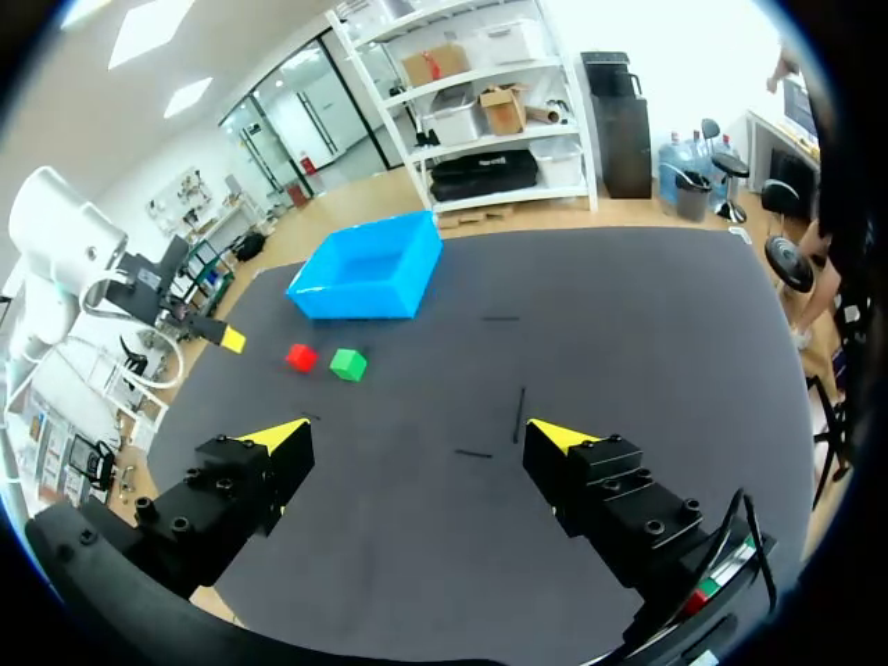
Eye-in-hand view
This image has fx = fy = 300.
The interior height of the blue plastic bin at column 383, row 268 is 0.071 meters.
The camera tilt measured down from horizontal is 47 deg.
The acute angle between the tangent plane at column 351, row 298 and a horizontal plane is 89 deg.
